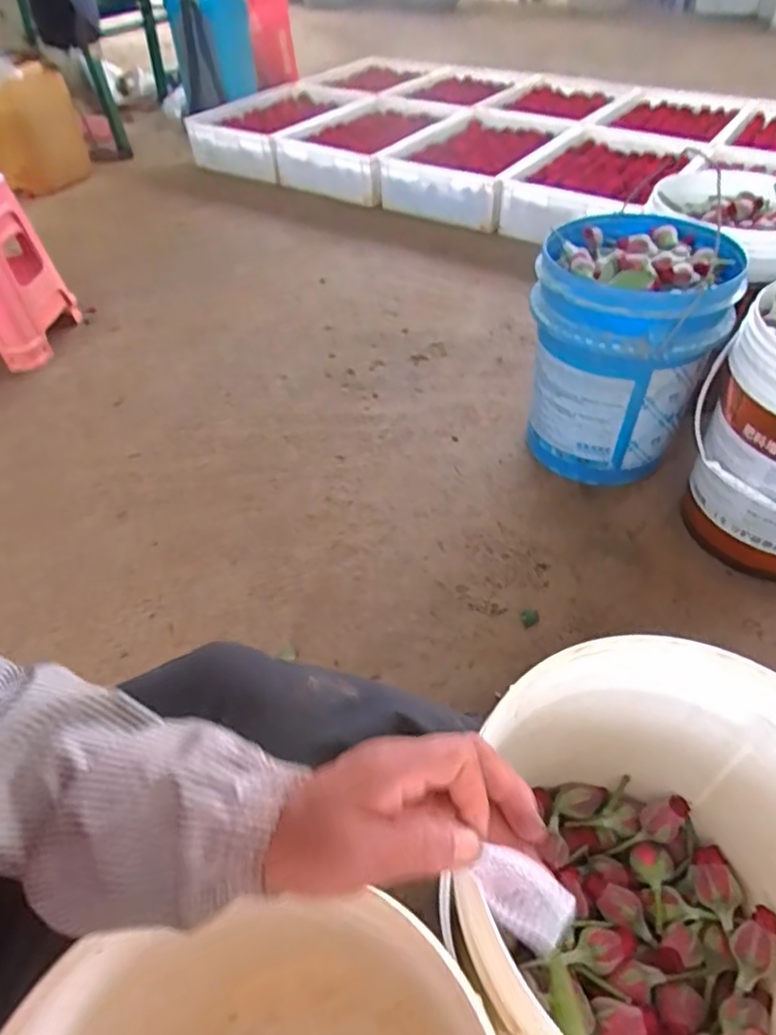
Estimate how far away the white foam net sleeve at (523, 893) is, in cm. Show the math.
Edge pixels: (475, 861), (567, 933)
Real size ≈ 5.4 cm
Apparent size = √((567 - 475)² + (933 - 861)²) = 117 px
Focal length ≈ 620 px
Depth = focal length · real size / apparent size = 620 · 5.4 / 117 = 28.6 cm
